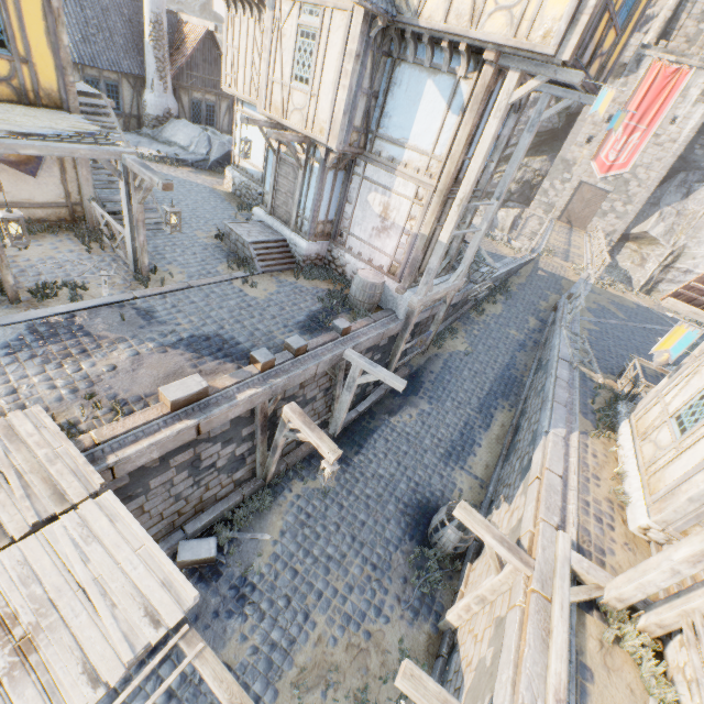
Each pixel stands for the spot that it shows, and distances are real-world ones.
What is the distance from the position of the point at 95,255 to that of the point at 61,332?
3587 mm

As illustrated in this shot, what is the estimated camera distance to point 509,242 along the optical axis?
933 inches

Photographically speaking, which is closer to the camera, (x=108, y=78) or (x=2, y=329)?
(x=2, y=329)

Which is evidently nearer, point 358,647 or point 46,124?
point 358,647

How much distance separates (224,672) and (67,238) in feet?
37.7

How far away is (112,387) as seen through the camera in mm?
6598

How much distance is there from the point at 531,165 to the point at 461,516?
138 ft

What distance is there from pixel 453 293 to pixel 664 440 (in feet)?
24.2

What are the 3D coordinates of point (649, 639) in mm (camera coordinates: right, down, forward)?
(4478, 4329, 5297)

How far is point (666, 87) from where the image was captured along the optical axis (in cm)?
2952

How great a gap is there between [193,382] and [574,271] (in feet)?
79.7

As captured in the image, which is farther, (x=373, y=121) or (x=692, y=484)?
(x=373, y=121)

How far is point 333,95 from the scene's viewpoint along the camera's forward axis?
9.45 meters

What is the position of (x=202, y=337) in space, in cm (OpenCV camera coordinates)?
(-354, -35, 836)

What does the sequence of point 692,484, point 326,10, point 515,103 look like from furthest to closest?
point 515,103 > point 326,10 > point 692,484

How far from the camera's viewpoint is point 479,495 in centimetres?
1080

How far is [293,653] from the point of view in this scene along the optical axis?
685cm

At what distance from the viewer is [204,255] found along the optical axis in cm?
1146

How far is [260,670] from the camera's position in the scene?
21.5ft

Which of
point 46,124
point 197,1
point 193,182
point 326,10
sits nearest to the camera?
point 46,124

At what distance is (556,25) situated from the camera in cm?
668

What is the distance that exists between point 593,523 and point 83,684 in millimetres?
8336

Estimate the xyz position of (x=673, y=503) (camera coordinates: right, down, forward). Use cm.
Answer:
(611, 287, 668)
